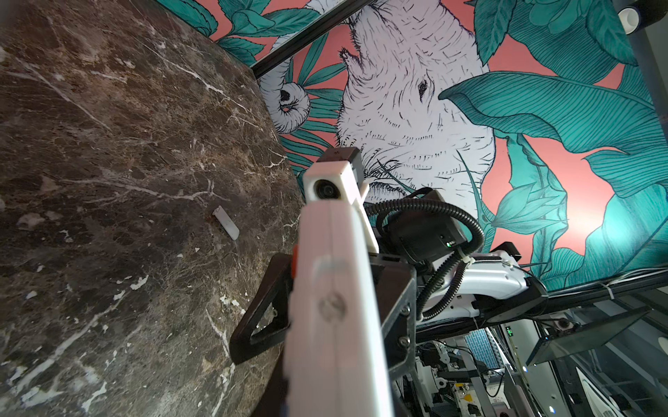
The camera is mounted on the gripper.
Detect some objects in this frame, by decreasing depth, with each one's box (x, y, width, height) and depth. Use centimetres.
- black flat monitor: [527, 307, 125, 59], 58.4 cm
- small white plastic piece: [213, 206, 26, 34], 41.1 cm
- small white plastic piece: [303, 161, 76, 93], 15.1 cm

